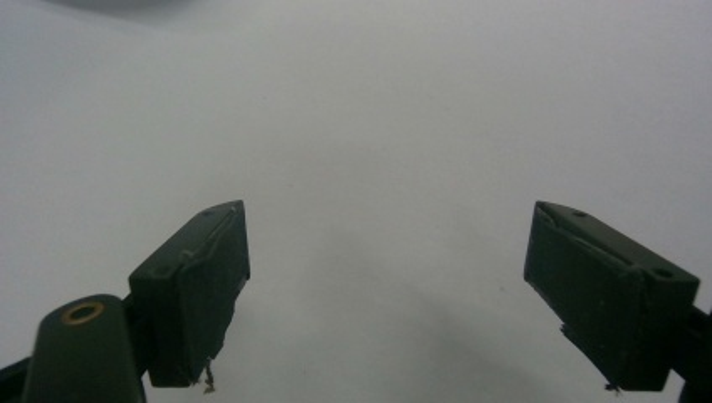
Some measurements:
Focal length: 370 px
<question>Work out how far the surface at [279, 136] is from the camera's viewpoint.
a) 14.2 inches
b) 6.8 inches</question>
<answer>b) 6.8 inches</answer>
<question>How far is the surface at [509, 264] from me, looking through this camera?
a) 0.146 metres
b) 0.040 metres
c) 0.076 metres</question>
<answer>a) 0.146 metres</answer>
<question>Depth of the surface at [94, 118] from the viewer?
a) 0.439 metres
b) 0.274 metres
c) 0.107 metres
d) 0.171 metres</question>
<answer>d) 0.171 metres</answer>
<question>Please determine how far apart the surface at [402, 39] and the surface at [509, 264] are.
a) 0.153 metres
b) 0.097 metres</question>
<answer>a) 0.153 metres</answer>
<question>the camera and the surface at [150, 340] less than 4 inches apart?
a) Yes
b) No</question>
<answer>a) Yes</answer>
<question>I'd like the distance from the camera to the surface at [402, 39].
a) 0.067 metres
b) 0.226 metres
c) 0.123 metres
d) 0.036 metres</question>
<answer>b) 0.226 metres</answer>
